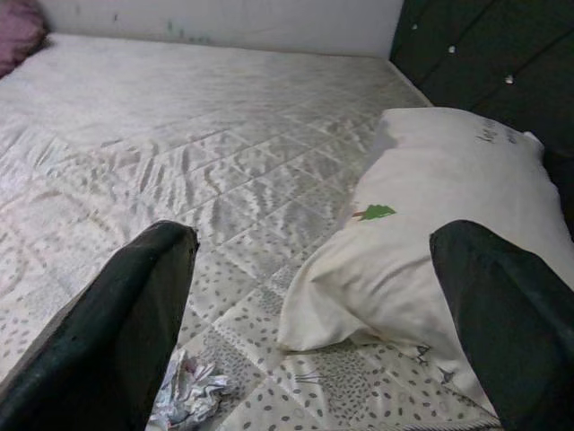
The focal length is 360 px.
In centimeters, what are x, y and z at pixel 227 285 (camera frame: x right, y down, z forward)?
(-8.3, 10.0, 50.6)

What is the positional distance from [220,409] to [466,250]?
0.38m

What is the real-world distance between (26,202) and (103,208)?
127mm

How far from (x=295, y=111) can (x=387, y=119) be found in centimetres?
28.1

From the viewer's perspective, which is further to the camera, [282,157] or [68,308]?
[282,157]

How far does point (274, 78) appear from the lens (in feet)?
3.65

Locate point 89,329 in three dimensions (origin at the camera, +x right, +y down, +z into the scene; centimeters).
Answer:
(-3.0, 1.8, 5.6)

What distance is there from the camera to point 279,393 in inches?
15.93

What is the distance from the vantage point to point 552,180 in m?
0.69

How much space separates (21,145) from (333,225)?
63.1 cm

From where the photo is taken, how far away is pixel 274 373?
42.2 centimetres

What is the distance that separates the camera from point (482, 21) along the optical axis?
870mm

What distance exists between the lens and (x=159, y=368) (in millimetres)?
79

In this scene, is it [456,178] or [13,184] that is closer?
[456,178]

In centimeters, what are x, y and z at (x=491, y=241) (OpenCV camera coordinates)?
(4.6, 0.6, 8.2)

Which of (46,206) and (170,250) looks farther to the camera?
(46,206)

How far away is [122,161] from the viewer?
710 millimetres

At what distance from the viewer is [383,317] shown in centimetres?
42.2

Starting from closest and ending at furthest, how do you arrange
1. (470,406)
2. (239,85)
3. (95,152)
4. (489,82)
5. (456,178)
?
(470,406) < (456,178) < (95,152) < (489,82) < (239,85)

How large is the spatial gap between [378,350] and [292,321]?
4.54 inches

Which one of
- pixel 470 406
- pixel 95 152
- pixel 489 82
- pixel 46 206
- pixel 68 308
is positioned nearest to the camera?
pixel 68 308

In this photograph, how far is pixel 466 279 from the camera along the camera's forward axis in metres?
0.09

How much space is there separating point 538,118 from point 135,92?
36.44 inches
